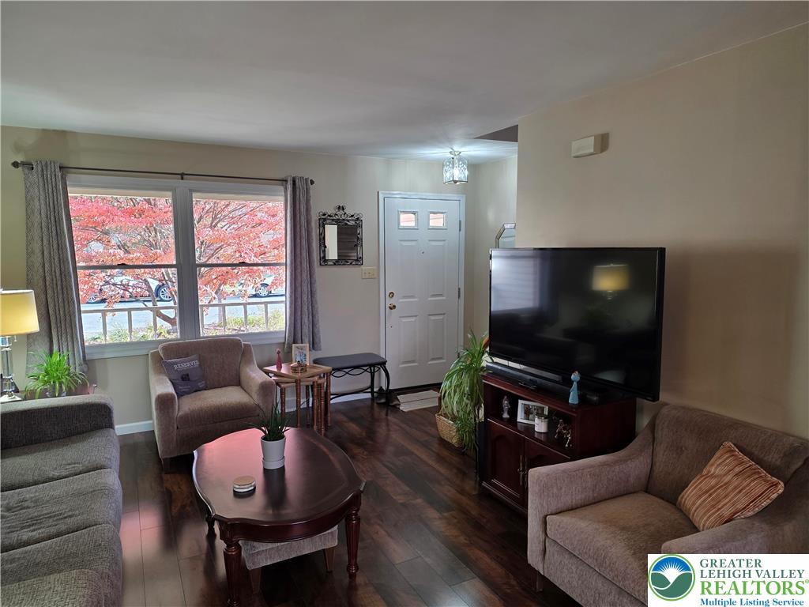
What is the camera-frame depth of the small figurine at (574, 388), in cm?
285.7
